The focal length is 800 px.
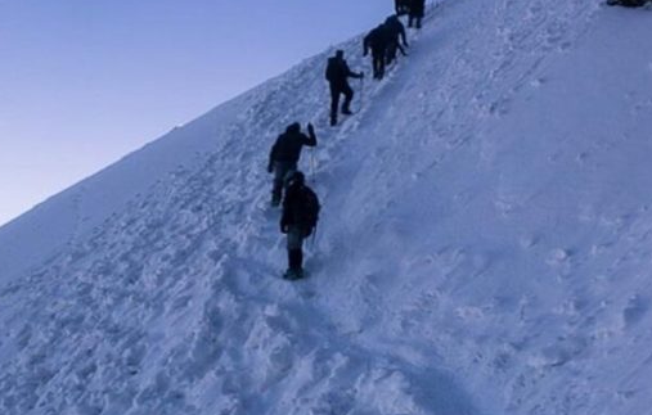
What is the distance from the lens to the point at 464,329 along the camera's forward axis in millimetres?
9127

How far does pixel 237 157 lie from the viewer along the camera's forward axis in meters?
19.4

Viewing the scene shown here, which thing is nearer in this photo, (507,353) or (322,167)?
(507,353)

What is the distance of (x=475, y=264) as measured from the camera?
1030 centimetres

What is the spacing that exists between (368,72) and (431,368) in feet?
45.7

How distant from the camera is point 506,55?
56.8ft

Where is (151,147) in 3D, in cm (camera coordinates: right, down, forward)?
(-596, -205, 2675)

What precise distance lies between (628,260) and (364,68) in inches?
558

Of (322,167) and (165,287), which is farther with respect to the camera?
(322,167)

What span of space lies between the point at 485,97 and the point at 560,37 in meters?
2.34

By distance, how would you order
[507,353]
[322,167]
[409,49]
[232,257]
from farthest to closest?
[409,49], [322,167], [232,257], [507,353]

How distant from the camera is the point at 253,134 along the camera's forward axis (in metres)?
20.9

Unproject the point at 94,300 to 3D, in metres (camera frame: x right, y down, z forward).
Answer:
(-4.06, 1.63, 13.82)

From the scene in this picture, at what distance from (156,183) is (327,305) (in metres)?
11.2

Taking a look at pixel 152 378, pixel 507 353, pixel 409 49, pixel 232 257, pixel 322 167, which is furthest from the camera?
pixel 409 49

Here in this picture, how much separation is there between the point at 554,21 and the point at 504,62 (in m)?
1.83

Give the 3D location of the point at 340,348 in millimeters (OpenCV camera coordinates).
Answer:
(153, 1664, 9623)

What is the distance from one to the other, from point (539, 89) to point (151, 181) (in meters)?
11.2

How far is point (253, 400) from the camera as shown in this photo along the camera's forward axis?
9287 mm

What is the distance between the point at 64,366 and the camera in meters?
11.6

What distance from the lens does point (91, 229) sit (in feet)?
63.0

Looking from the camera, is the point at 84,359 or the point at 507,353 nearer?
the point at 507,353

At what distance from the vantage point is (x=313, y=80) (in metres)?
23.9
